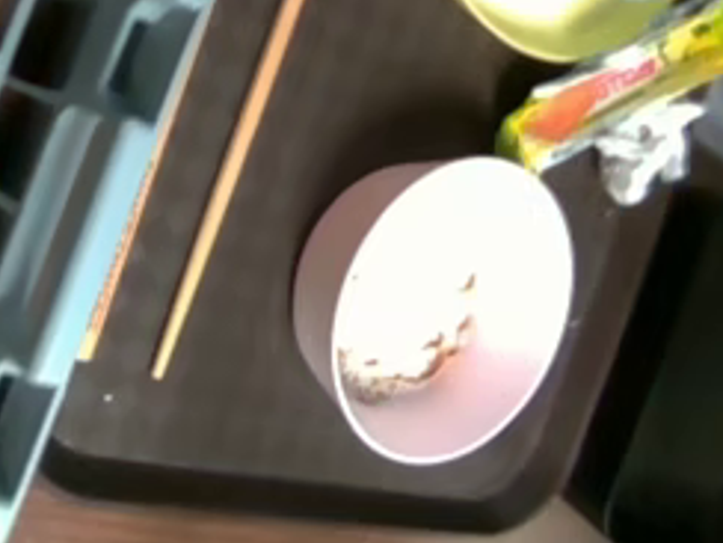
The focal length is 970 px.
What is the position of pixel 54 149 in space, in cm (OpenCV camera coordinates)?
(-8.0, -3.1, 24.1)

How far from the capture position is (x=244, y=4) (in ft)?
1.098

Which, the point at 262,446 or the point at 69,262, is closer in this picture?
the point at 69,262

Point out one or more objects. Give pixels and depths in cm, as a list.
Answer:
- white bowl [522,241]: 40.8 cm

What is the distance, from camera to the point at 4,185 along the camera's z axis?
27.7cm

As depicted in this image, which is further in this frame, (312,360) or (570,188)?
(570,188)

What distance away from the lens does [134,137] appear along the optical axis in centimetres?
21.9

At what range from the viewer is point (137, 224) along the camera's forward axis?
1.088ft

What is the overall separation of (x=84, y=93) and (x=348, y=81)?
152 millimetres

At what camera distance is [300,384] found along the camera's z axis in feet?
1.303

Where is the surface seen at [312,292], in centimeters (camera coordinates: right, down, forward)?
(-2.0, 0.7, 36.7)

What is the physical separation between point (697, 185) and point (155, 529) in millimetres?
323

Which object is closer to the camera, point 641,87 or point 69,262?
point 69,262

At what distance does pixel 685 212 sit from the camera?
0.495 m

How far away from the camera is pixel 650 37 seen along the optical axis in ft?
1.400

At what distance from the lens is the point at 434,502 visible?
467 millimetres

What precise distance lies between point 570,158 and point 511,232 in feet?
0.243

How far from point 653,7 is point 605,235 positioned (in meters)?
0.114
